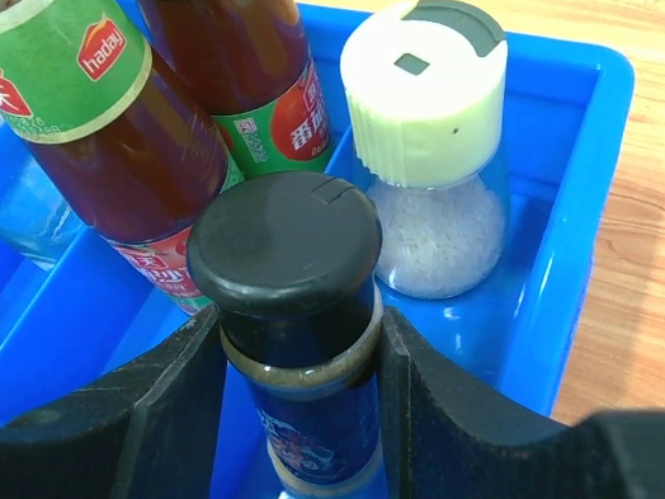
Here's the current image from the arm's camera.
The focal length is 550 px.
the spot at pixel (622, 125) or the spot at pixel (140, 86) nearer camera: the spot at pixel (140, 86)
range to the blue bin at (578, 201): 6.1 in
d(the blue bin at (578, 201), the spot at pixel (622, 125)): 1.2 in
